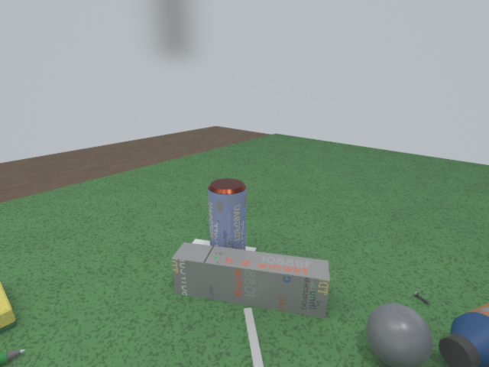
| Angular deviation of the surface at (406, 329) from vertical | 56° |
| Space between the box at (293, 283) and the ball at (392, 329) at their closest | 4.6 cm |
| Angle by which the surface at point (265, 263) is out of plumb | 90° |
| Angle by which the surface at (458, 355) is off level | 90° |
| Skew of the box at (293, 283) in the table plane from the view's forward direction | 78° |
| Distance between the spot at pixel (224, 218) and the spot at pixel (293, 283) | 12.0 cm |
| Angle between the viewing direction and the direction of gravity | 70° |
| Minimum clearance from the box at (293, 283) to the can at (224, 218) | 1.0 cm |
